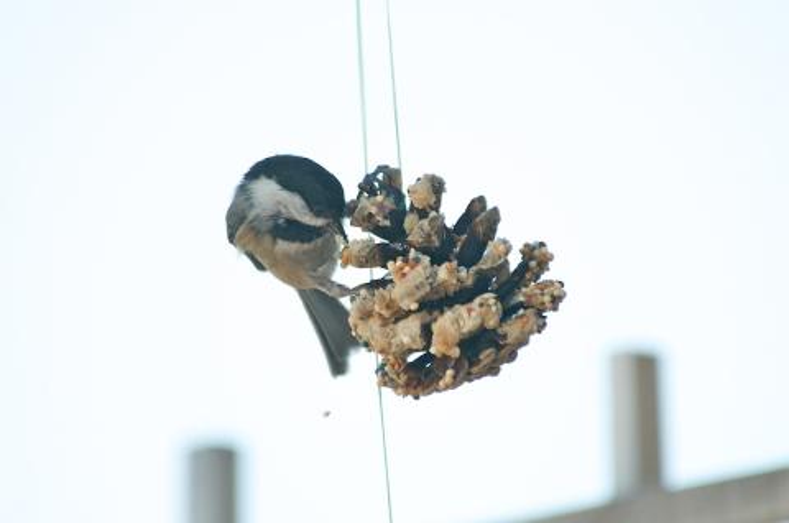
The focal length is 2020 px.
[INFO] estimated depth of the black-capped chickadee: 894 millimeters
